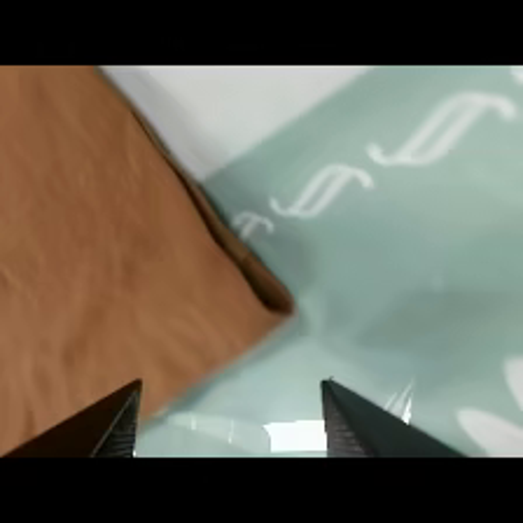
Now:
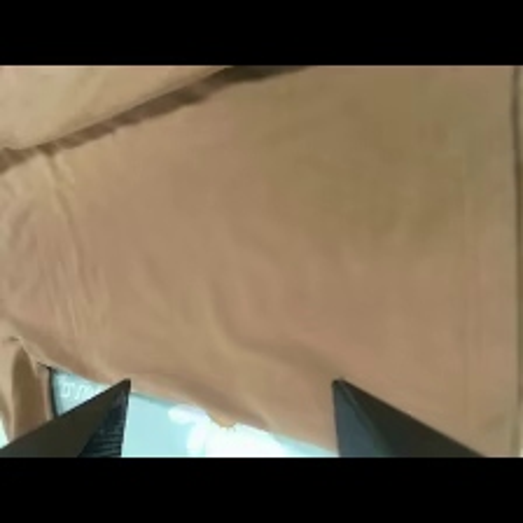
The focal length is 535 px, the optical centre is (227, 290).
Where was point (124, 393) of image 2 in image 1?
on the gripper
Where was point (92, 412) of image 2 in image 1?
on the gripper
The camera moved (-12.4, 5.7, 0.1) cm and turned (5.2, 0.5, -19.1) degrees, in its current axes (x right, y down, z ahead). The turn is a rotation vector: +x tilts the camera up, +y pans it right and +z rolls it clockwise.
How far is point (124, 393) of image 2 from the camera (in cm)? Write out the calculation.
Match in image 1: it moves with the camera, so can't triangulate
Estimated depth ≈ 18.4 cm
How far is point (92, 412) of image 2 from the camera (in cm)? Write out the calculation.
Match in image 1: it moves with the camera, so can't triangulate
Estimated depth ≈ 16.0 cm
